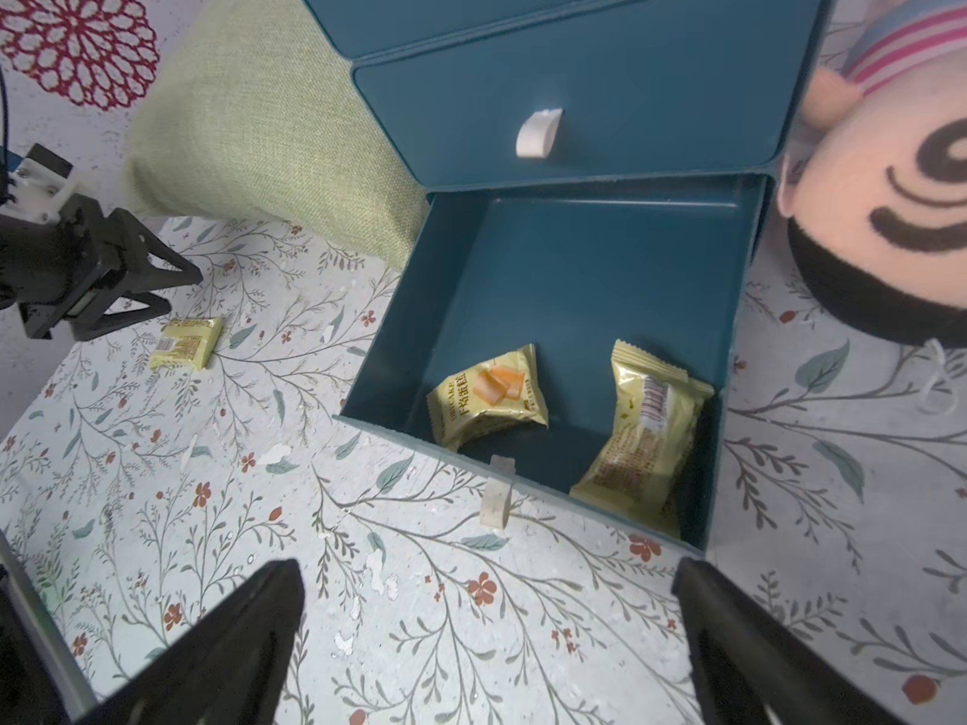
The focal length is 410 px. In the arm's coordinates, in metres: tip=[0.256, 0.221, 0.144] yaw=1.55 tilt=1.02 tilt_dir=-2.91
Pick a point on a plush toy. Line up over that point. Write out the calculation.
Plush toy: pixel (942, 188)
Going straight down, the gripper lands at: (588, 593)
Gap right in the image ≈ 0.151 m
Gap up in the image ≈ 0.115 m
Image right, in the arm's axes = (cos(yaw), sin(yaw)) = (cos(1.55), sin(1.55)) = (0.021, 1.000)
Image up, in the arm's axes = (-sin(yaw), cos(yaw)) = (-1.000, 0.021)
Move = gap right · image right + gap up · image up = 0.151 · (0.021, 1.000) + 0.115 · (-1.000, 0.021) = (-0.112, 0.153) m
Goal = tip + move = (0.256, 0.221) + (-0.112, 0.153) = (0.144, 0.374) m
Length of the move = √((-0.112)² + 0.153²) = 0.190 m
Lined up before the move (within 0.02 m)? 0.190 ≥ 0.02, so no
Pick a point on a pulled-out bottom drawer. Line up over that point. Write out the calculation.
Pulled-out bottom drawer: pixel (546, 269)
Going straight down, the gripper lands at: (588, 593)
Gap right in the image ≈ -0.005 m
Gap up in the image ≈ 0.186 m
Image right, in the arm's axes = (cos(yaw), sin(yaw)) = (cos(1.55), sin(1.55)) = (0.021, 1.000)
Image up, in the arm's axes = (-sin(yaw), cos(yaw)) = (-1.000, 0.021)
Move = gap right · image right + gap up · image up = -0.005 · (0.021, 1.000) + 0.186 · (-1.000, 0.021) = (-0.186, -0.001) m
Goal = tip + move = (0.256, 0.221) + (-0.186, -0.001) = (0.070, 0.220) m
Length of the move = √((-0.186)² + (-0.001)²) = 0.186 m
Lined up before the move (within 0.02 m)? 0.186 ≥ 0.02, so no
